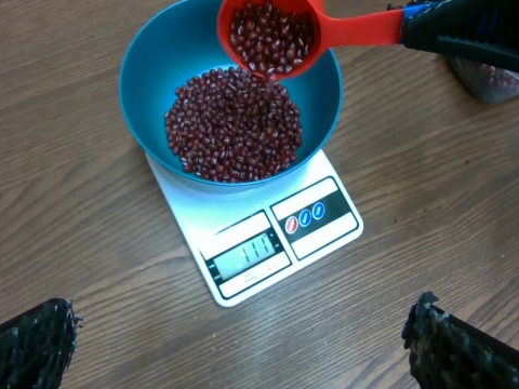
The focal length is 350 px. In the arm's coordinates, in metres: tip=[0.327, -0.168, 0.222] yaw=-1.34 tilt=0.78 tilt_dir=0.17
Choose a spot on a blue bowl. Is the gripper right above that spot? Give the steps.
Blue bowl: at (175, 52)
Spot straight below the gripper: (229, 315)
Error right in the picture ~ -0.054 m
Error up in the picture ~ 0.221 m
Picture right, in the arm's axes = (cos(yaw), sin(yaw)) = (cos(-1.34), sin(-1.34)) = (0.229, -0.973)
Picture up, in the arm's axes = (-sin(yaw), cos(yaw)) = (0.973, 0.229)
Move = error right * picture right + error up * picture up = -0.054 * (0.229, -0.973) + 0.221 * (0.973, 0.229) = (0.203, 0.103) m
New position = tip + move = (0.327, -0.168) + (0.203, 0.103) = (0.530, -0.065) m
Distance to move = sqrt(0.203**2 + 0.103**2) = 0.228 m
Lined up (within 0.02 m)? 0.228 >= 0.02, so no
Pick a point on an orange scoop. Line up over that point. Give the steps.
Orange scoop: at (368, 30)
Spot straight below the gripper: (229, 315)
Error right in the picture ~ 0.070 m
Error up in the picture ~ 0.151 m
Picture right, in the arm's axes = (cos(yaw), sin(yaw)) = (cos(-1.34), sin(-1.34)) = (0.229, -0.973)
Picture up, in the arm's axes = (-sin(yaw), cos(yaw)) = (0.973, 0.229)
Move = error right * picture right + error up * picture up = 0.070 * (0.229, -0.973) + 0.151 * (0.973, 0.229) = (0.163, -0.034) m
New position = tip + move = (0.327, -0.168) + (0.163, -0.034) = (0.490, -0.202) m
Distance to move = sqrt(0.163**2 + (-0.034)**2) = 0.167 m
Lined up before moving (within 0.02 m)? 0.167 >= 0.02, so no
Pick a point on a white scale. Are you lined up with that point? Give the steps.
White scale: at (262, 228)
Spot straight below the gripper: (229, 315)
Error right in the picture ~ 0.028 m
Error up in the picture ~ 0.075 m
Picture right, in the arm's axes = (cos(yaw), sin(yaw)) = (cos(-1.34), sin(-1.34)) = (0.229, -0.973)
Picture up, in the arm's axes = (-sin(yaw), cos(yaw)) = (0.973, 0.229)
Move = error right * picture right + error up * picture up = 0.028 * (0.229, -0.973) + 0.075 * (0.973, 0.229) = (0.079, -0.010) m
New position = tip + move = (0.327, -0.168) + (0.079, -0.010) = (0.406, -0.178) m
Distance to move = sqrt(0.079**2 + (-0.010)**2) = 0.080 m
Lined up (within 0.02 m)? 0.080 >= 0.02, so no
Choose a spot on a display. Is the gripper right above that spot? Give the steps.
Display: at (255, 250)
Spot straight below the gripper: (229, 315)
Error right in the picture ~ 0.022 m
Error up in the picture ~ 0.056 m
Picture right, in the arm's axes = (cos(yaw), sin(yaw)) = (cos(-1.34), sin(-1.34)) = (0.229, -0.973)
Picture up, in the arm's axes = (-sin(yaw), cos(yaw)) = (0.973, 0.229)
Move = error right * picture right + error up * picture up = 0.022 * (0.229, -0.973) + 0.056 * (0.973, 0.229) = (0.060, -0.009) m
New position = tip + move = (0.327, -0.168) + (0.060, -0.009) = (0.387, -0.177) m
Distance to move = sqrt(0.060**2 + (-0.009)**2) = 0.061 m
Lined up (within 0.02 m)? 0.061 >= 0.02, so no
